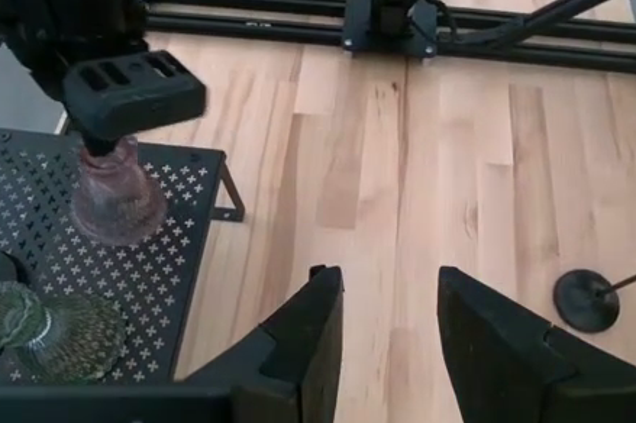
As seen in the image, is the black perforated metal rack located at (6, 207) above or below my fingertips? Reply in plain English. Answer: In the image, the black perforated metal rack located at (6, 207) is above the fingertips.
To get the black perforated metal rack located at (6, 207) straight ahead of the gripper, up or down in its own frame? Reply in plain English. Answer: For pointing at the black perforated metal rack located at (6, 207), the required vertical shift in the end effector's frame is down.
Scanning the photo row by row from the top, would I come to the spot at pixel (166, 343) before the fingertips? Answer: No.
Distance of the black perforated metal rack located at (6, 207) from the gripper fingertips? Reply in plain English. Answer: The separation between the fingertips and the black perforated metal rack located at (6, 207) measures 40.5 centimeters.
